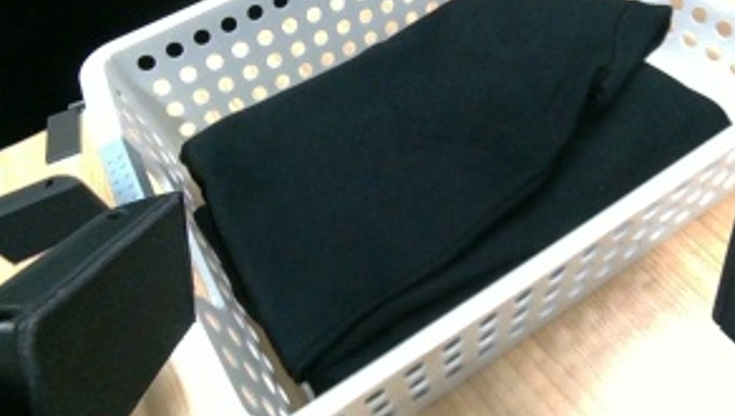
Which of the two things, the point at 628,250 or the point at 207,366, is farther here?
the point at 628,250

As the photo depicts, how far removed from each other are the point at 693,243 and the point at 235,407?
20.8 centimetres

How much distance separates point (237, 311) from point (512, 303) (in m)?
0.110

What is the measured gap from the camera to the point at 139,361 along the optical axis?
0.264 ft

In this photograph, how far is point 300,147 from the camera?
0.266 metres

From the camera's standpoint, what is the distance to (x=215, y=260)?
0.244 m

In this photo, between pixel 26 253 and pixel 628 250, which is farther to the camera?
pixel 628 250

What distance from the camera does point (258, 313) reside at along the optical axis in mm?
218

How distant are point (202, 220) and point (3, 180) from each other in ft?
0.573

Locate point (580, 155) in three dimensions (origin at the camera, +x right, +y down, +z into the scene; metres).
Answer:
(0.089, -0.022, 0.224)

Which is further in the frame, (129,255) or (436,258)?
(436,258)

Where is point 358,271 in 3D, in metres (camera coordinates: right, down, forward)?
(-0.003, 0.024, 0.214)

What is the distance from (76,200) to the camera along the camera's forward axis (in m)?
0.183

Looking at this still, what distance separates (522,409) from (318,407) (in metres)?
0.104

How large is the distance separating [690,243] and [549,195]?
0.081 m

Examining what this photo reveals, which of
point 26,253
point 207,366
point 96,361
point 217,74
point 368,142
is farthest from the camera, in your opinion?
point 217,74

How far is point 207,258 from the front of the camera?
23.6 cm

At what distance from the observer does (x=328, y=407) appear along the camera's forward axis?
14.9 centimetres

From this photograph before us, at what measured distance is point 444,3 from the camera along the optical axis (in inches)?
12.96

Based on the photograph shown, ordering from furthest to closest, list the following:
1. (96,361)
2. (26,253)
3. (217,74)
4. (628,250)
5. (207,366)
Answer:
(217,74)
(628,250)
(26,253)
(207,366)
(96,361)

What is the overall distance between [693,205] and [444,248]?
4.30 inches

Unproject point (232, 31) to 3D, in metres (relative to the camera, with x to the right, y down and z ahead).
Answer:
(-0.070, -0.092, 0.287)

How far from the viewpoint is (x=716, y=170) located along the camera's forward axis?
203mm
